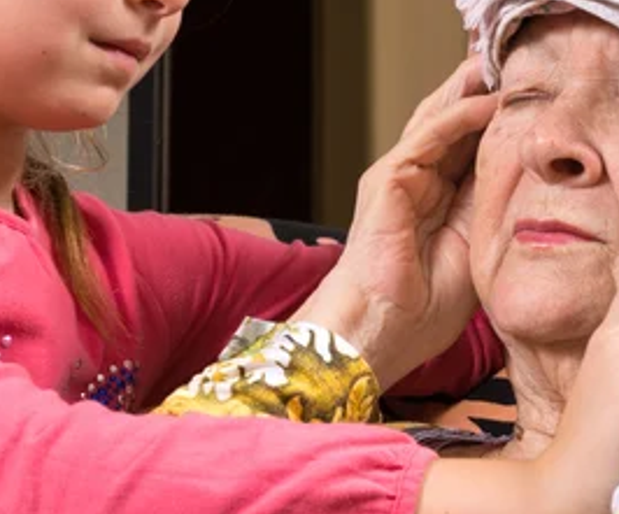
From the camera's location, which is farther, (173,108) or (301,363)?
(173,108)

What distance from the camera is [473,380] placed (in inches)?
80.6

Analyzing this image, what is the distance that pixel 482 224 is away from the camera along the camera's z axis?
5.43 ft

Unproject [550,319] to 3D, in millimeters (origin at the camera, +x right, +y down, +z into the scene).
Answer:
(182, 47, 1578)

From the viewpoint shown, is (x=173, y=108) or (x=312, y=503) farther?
(x=173, y=108)

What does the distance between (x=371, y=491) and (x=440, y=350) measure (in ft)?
1.72

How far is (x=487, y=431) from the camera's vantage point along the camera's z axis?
6.71 feet

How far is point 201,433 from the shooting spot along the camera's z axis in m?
1.41

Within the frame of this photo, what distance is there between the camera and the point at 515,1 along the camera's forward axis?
163 centimetres

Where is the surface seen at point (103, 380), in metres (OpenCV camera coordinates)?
(-0.18, 0.11, 1.84)

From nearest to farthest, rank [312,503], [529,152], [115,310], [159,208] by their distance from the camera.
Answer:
[312,503]
[529,152]
[115,310]
[159,208]

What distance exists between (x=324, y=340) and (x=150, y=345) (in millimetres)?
376

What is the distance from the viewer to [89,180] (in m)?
3.25

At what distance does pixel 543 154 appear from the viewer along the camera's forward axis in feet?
5.22

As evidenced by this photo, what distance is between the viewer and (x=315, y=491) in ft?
4.45

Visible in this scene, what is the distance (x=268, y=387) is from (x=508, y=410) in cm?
53

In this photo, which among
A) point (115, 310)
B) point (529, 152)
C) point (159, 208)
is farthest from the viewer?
point (159, 208)

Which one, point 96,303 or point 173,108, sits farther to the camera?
point 173,108

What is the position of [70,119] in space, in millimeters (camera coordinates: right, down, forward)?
(-201, -116, 1758)

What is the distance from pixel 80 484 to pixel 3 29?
488mm

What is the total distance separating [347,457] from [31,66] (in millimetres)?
527

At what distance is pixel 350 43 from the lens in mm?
3832

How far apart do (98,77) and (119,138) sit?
59.5 inches
